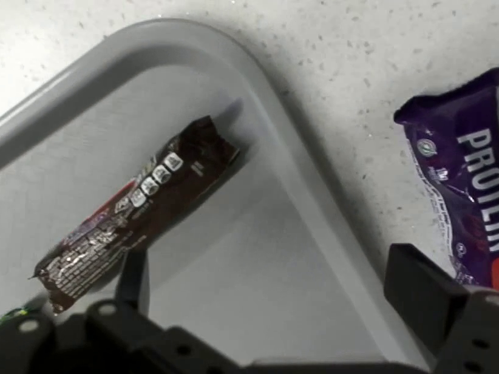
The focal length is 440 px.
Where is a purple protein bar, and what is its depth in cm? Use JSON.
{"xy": [475, 182], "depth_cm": 20.8}
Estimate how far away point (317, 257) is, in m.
0.253
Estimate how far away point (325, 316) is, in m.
0.265
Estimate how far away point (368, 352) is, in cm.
27.1
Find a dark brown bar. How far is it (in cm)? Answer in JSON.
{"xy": [150, 206], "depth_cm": 22.0}
